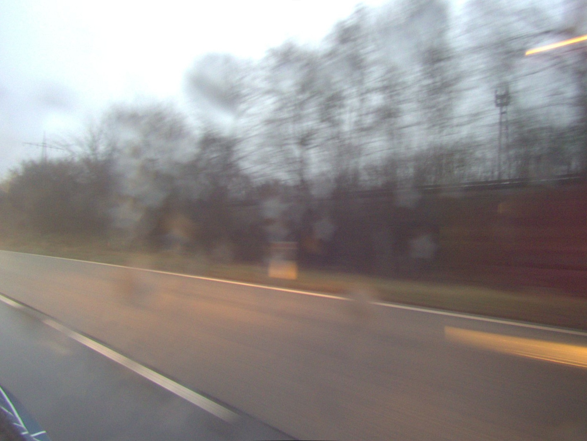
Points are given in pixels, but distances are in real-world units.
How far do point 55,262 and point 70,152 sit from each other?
20.4 metres

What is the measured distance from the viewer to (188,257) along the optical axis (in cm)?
1760

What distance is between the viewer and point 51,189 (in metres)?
33.2

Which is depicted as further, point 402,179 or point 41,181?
point 41,181

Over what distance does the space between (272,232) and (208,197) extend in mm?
5266

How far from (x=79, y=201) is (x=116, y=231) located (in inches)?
285

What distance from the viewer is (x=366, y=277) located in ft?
40.1

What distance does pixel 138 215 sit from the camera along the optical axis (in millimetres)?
27651

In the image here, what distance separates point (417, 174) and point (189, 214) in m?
14.6

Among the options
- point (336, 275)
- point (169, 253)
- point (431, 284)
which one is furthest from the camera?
point (169, 253)

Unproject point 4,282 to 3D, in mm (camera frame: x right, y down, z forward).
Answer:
(-7773, 1615, 9977)

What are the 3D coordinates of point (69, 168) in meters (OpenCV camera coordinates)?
(-17.85, -4.02, 29.53)

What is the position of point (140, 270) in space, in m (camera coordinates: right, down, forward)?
(-4.81, 1.53, 11.62)

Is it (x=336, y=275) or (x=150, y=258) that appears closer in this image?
(x=336, y=275)

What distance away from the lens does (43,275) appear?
37.4 feet

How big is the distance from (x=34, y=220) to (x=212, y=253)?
2510 centimetres

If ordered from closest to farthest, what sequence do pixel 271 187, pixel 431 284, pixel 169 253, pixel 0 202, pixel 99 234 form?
pixel 431 284
pixel 271 187
pixel 169 253
pixel 99 234
pixel 0 202

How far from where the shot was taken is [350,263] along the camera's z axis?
629 inches

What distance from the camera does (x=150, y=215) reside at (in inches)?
1092

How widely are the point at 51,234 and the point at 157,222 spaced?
13353mm

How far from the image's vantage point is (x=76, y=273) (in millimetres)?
11416

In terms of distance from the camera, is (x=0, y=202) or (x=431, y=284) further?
(x=0, y=202)

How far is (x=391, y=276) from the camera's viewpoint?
12387 millimetres
